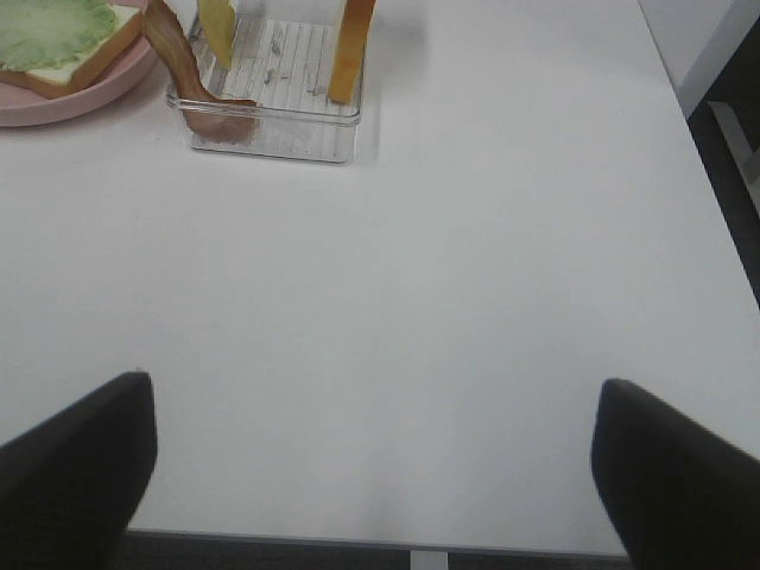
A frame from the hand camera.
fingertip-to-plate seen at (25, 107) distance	402 mm.
